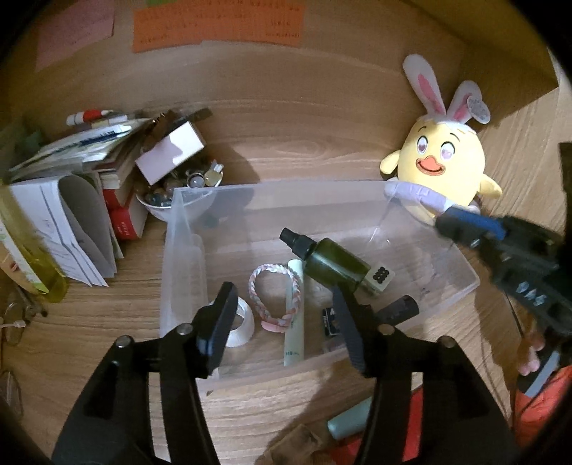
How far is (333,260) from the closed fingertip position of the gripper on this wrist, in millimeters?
75

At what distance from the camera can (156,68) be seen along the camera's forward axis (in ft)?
0.574

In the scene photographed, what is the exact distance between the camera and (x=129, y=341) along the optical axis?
61 mm

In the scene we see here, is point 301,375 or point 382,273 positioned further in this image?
point 382,273

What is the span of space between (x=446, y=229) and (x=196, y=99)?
0.980 feet

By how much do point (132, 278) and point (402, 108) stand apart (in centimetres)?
46.2

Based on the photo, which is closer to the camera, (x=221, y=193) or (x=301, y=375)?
(x=301, y=375)

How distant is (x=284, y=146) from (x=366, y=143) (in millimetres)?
146

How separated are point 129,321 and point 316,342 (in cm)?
17.8

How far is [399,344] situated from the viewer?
64 mm

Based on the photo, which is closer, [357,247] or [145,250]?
[145,250]

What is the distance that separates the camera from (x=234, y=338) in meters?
0.148

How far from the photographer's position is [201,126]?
0.250 meters

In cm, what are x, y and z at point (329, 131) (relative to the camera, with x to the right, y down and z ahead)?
(6.7, -15.1, 30.7)

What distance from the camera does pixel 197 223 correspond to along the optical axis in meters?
0.207

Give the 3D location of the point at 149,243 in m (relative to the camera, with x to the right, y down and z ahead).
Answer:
(-0.165, 0.015, 0.229)

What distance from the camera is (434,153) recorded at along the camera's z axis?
251 mm

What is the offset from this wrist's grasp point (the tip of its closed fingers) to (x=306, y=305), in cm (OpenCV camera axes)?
(2.0, 3.6, 6.8)

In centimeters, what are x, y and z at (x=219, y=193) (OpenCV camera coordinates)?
(-6.0, -3.4, 19.2)

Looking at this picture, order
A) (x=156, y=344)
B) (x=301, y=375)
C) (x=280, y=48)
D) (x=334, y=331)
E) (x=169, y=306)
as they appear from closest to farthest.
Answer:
(x=156, y=344) → (x=169, y=306) → (x=301, y=375) → (x=334, y=331) → (x=280, y=48)

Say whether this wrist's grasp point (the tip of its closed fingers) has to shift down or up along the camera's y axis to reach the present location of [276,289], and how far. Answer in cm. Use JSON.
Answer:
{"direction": "down", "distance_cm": 2.2}

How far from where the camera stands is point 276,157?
315 millimetres

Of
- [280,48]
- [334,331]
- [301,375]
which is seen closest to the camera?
[301,375]

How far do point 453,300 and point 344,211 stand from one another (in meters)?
0.162

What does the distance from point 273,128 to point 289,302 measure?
0.228m

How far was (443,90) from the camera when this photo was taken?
0.863 feet

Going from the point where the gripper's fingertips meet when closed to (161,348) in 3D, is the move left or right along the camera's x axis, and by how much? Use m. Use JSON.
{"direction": "left", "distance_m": 0.044}
